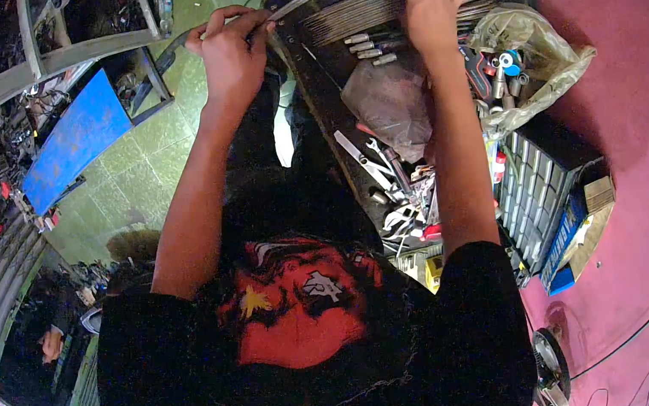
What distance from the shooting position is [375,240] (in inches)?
17.71

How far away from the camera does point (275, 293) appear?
275mm

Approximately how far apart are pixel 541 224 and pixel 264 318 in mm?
509

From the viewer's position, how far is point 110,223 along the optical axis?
1.61 meters

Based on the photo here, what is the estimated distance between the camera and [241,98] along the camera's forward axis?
272 millimetres

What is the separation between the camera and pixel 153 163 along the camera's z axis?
1.29m

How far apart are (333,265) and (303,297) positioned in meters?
0.06

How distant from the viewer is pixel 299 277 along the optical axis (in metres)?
0.27

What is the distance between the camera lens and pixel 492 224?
0.934 feet

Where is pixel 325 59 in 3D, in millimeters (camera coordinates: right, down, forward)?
(2, -228, 374)

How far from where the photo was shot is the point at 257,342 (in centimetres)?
20.6

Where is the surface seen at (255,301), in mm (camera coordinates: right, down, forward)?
(-71, 102, 253)

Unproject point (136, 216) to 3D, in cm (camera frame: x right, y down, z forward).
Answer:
(-131.0, 10.6, 150.1)

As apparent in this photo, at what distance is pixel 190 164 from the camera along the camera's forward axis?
27.8 cm
